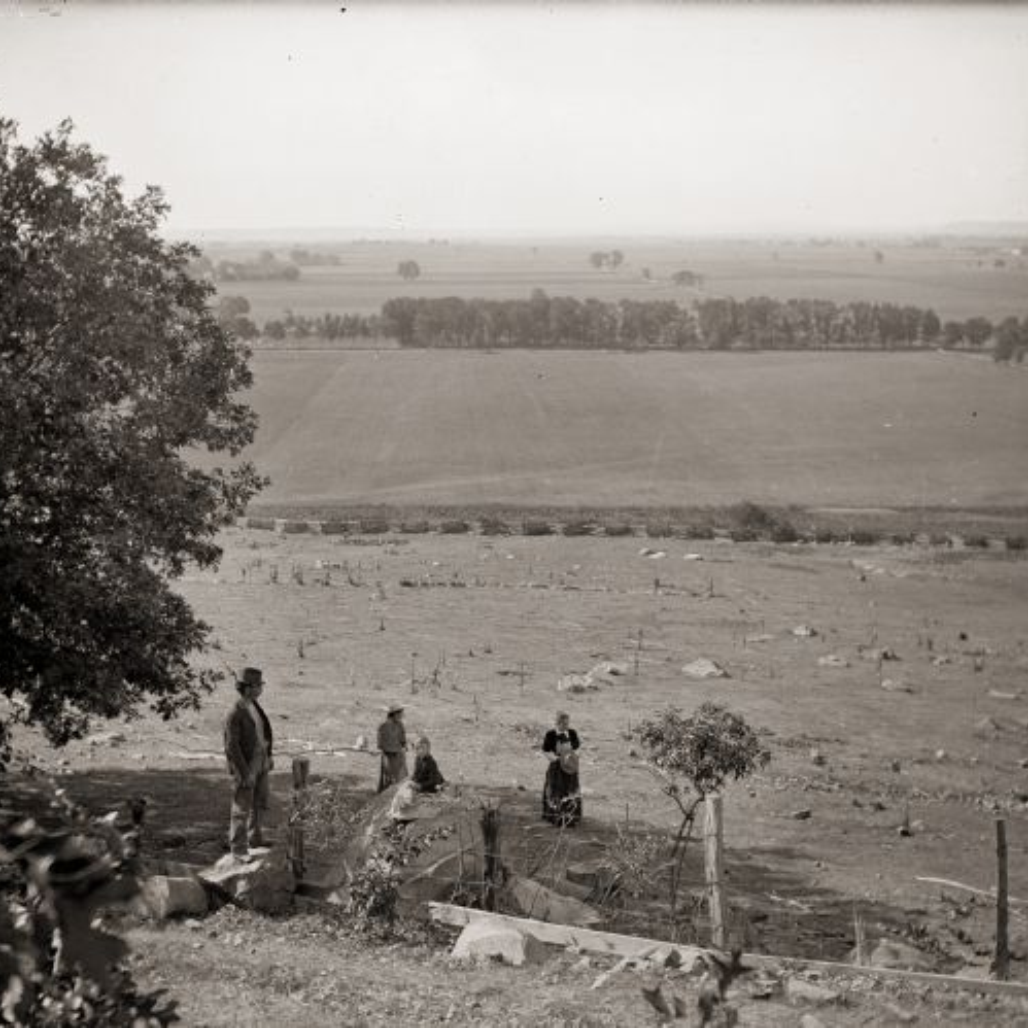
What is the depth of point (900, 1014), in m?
9.867
